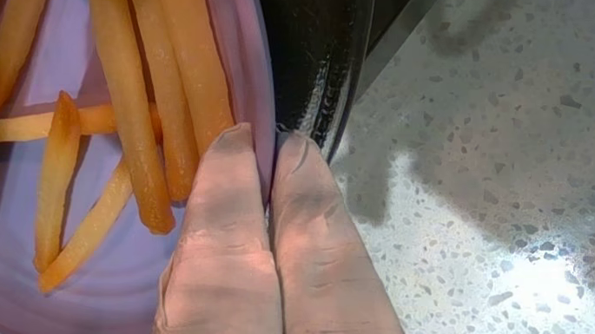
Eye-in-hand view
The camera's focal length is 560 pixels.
does the spot at pixel <346, 297> sit closer to the lens than the spot at pixel <465, 106> does
Yes.
does the spot at pixel <497, 42> sit closer to the lens than the spot at pixel <155, 206> does
No.
does the spot at pixel <310, 322> sit closer to the lens than the spot at pixel <568, 184> does
Yes.
How far is the spot at pixel <99, 32> from where the picture was taken? I need it in cm. No need to be exact.
Approximately 13 cm.
Next, the distance between the spot at pixel <568, 184> and the spot at pixel <310, 322>. I need it in cm. No need to be exact.
Approximately 13 cm.
Please give distance of the spot at pixel <465, 106> from the spot at pixel <346, 297>. I need it in cm. No need to be exact.
Approximately 12 cm.
Distance between the spot at pixel <497, 42> and the spot at pixel <155, 206> please
I need it in cm. No need to be exact.
Approximately 11 cm.
